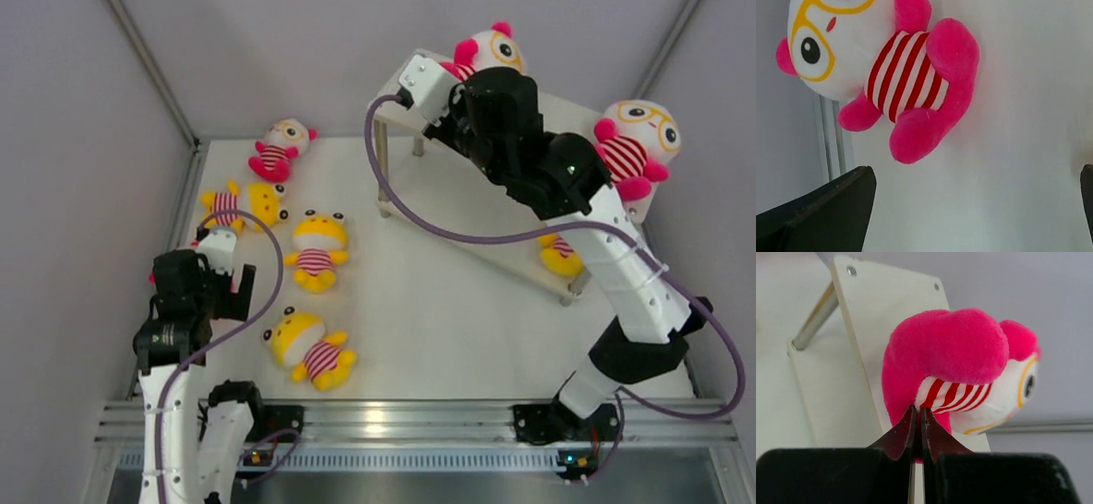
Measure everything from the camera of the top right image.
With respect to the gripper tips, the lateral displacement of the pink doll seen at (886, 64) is 7.0 cm to the left.
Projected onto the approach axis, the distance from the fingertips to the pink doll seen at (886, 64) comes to 13.6 cm.
